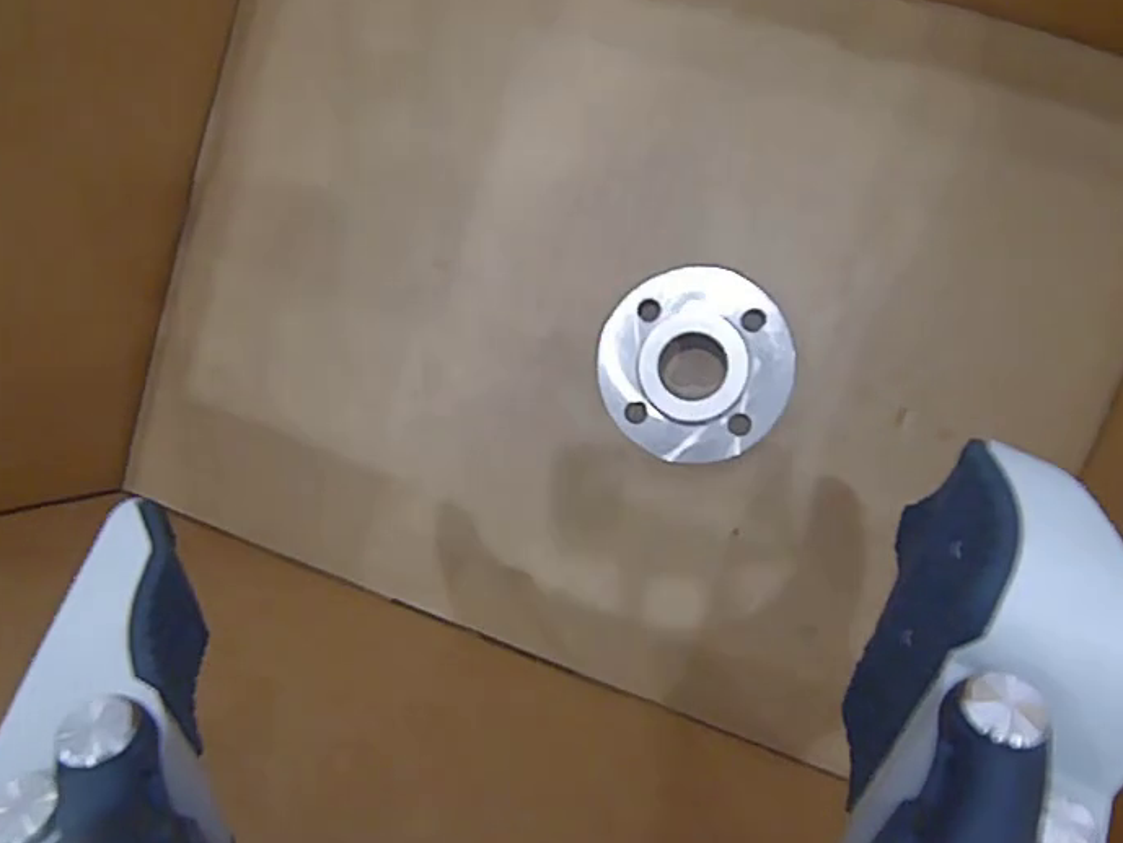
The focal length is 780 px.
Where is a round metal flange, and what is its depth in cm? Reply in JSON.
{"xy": [693, 353], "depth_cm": 23.2}
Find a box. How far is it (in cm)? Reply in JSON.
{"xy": [186, 72], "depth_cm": 23.9}
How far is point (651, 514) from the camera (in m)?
0.24
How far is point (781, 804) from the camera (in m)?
0.22
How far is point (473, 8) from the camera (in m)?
0.23
